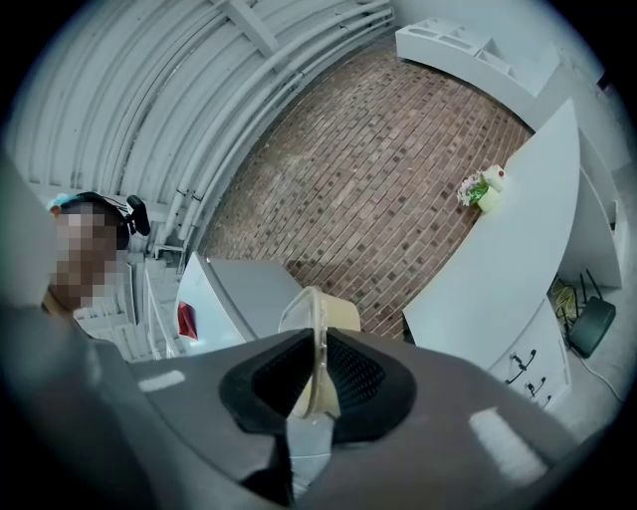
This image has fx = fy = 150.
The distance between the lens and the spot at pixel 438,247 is 639 mm.
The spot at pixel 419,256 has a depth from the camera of 677 mm.
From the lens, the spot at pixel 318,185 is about 895 mm away.
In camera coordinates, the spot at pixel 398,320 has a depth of 707 mm.
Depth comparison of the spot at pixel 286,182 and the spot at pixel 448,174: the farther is the spot at pixel 286,182.
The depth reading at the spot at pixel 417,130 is 655 mm.
